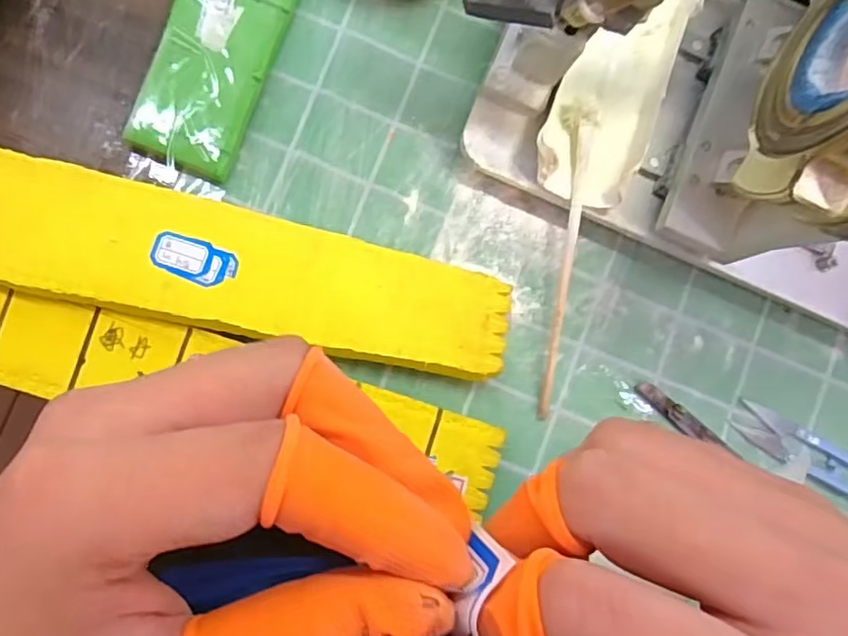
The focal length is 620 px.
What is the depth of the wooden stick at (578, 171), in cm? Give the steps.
Edge pixels: (582, 114), (547, 416)
Physical size: about 16.2 cm
Size in the image = sqrt((582 - 547)^2 + (416 - 114)^2) = 304 px
Depth = focal length * physical size / size in the image = 620 * 16.2 / 304 = 33.0 cm
